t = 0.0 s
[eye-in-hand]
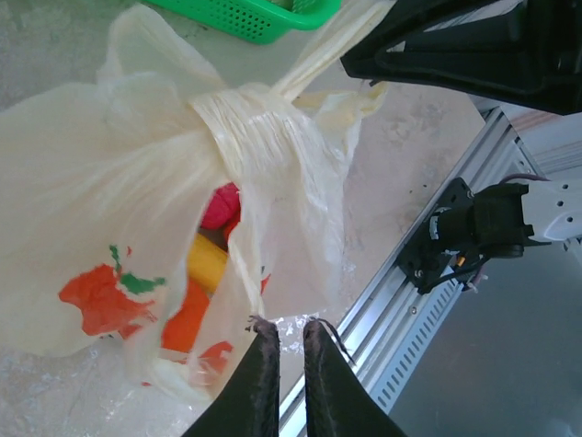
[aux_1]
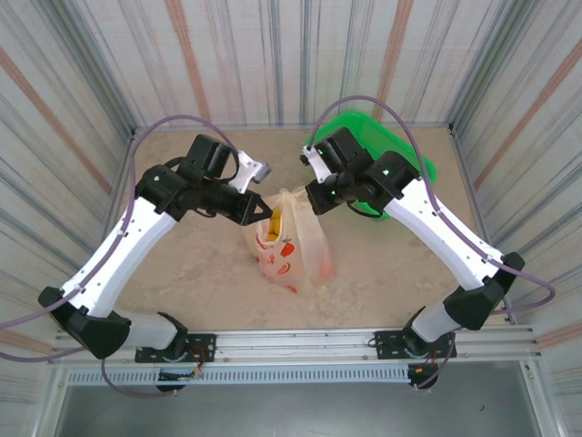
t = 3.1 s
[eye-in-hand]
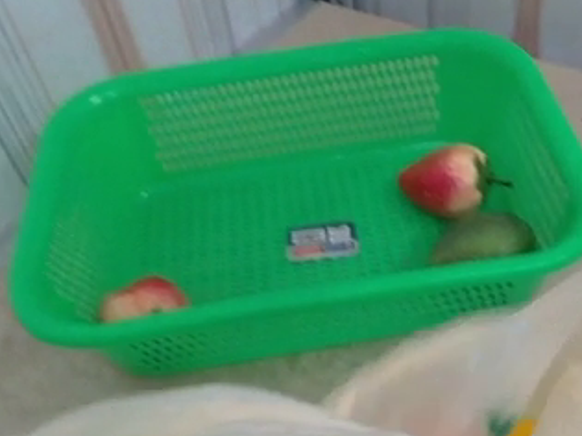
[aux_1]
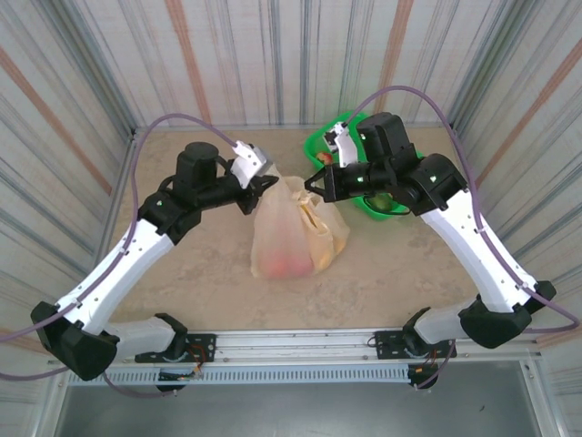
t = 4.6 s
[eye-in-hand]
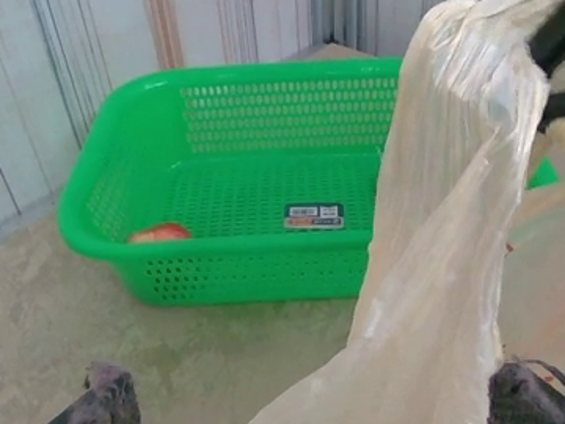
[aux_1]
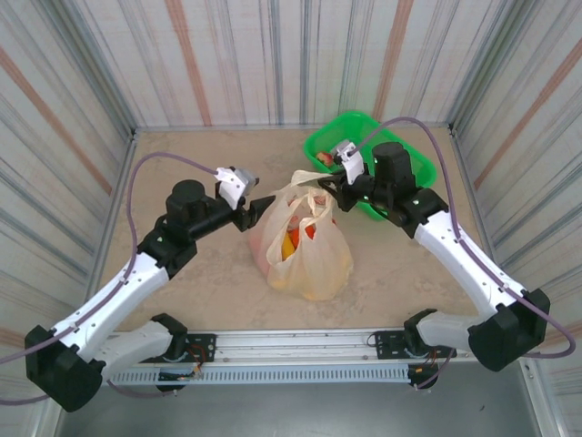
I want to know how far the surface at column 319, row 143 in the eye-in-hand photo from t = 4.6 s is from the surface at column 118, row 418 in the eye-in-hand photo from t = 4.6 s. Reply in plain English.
Straight-line distance, the surface at column 319, row 143 in the eye-in-hand photo from t = 4.6 s to the surface at column 118, row 418 in the eye-in-hand photo from t = 4.6 s: 56.7 cm.
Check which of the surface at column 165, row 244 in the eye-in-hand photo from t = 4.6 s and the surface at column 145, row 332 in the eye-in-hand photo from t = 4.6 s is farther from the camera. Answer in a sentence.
Of the surface at column 165, row 244 in the eye-in-hand photo from t = 4.6 s and the surface at column 145, row 332 in the eye-in-hand photo from t = 4.6 s, the camera is farther from the surface at column 145, row 332 in the eye-in-hand photo from t = 4.6 s.
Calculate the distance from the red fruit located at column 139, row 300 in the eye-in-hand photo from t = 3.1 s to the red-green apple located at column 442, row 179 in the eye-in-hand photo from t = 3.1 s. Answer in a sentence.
Measured point to point, the red fruit located at column 139, row 300 in the eye-in-hand photo from t = 3.1 s and the red-green apple located at column 442, row 179 in the eye-in-hand photo from t = 3.1 s are 23.5 cm apart.
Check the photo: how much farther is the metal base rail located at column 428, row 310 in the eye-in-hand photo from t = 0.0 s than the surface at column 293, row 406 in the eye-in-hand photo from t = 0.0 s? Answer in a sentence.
From the viewpoint, the metal base rail located at column 428, row 310 in the eye-in-hand photo from t = 0.0 s is farther than the surface at column 293, row 406 in the eye-in-hand photo from t = 0.0 s by approximately 11.5 cm.
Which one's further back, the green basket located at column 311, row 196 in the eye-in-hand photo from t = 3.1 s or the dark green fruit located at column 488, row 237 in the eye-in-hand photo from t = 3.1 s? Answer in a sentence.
Of the green basket located at column 311, row 196 in the eye-in-hand photo from t = 3.1 s and the dark green fruit located at column 488, row 237 in the eye-in-hand photo from t = 3.1 s, the more distant from the viewpoint is the green basket.
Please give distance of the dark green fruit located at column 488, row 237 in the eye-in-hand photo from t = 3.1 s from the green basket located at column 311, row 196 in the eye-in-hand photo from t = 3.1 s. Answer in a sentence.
The estimated distance from the green basket located at column 311, row 196 in the eye-in-hand photo from t = 3.1 s to the dark green fruit located at column 488, row 237 in the eye-in-hand photo from t = 3.1 s is 18.1 cm.
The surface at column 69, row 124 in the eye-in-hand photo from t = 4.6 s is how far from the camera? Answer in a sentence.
Seen from the camera, the surface at column 69, row 124 in the eye-in-hand photo from t = 4.6 s lies at a depth of 64.6 cm.
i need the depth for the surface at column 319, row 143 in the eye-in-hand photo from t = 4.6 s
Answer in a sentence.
The camera's distance to the surface at column 319, row 143 in the eye-in-hand photo from t = 4.6 s comes out to 64.3 cm.
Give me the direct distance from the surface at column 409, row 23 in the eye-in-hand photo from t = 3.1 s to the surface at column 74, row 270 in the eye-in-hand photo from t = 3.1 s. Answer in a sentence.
The surface at column 74, row 270 in the eye-in-hand photo from t = 3.1 s lies at a distance from the surface at column 409, row 23 in the eye-in-hand photo from t = 3.1 s of about 48.3 cm.
